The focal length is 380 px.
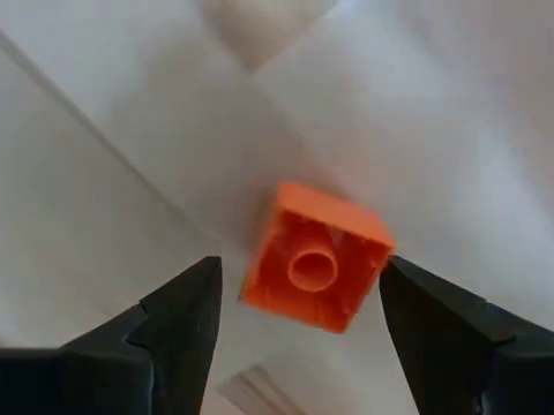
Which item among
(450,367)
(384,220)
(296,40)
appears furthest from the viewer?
(384,220)

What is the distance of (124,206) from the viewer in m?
0.12

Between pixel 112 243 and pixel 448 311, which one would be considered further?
pixel 112 243

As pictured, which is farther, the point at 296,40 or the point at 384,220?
the point at 384,220

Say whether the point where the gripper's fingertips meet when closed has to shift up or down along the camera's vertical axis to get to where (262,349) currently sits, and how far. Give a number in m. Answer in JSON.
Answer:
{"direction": "down", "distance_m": 0.034}

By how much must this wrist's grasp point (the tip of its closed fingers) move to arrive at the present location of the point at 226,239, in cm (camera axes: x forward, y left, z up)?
(1.0, 2.2, 0.9)

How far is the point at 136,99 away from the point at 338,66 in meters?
0.06

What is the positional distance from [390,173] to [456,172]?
19mm

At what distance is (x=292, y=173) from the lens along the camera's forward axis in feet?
0.36

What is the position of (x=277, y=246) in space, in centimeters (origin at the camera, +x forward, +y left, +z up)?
(10.0, 0.0, -1.0)

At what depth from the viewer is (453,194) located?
0.371 ft

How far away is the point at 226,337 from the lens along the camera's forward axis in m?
0.14

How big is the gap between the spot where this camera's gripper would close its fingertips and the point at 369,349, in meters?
0.05

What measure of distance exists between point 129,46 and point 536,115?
111 mm

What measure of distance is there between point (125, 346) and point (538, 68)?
0.12m

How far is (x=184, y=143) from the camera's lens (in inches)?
4.22

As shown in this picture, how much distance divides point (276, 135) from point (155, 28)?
0.138 ft

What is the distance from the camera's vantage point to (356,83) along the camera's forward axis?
100 millimetres

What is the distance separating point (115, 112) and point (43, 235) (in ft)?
0.17

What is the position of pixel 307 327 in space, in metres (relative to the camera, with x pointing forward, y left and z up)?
(0.134, -0.011, -0.043)

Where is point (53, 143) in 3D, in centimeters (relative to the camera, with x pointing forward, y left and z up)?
(10.7, 6.6, 1.9)

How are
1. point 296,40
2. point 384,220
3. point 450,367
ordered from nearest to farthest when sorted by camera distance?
point 450,367 < point 296,40 < point 384,220

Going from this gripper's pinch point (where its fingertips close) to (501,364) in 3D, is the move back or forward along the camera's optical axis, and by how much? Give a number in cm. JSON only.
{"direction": "back", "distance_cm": 5.1}

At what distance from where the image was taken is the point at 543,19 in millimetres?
94

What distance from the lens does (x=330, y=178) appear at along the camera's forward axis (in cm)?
11.1

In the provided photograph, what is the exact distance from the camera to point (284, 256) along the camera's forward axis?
0.10 m

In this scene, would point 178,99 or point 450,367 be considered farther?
point 178,99
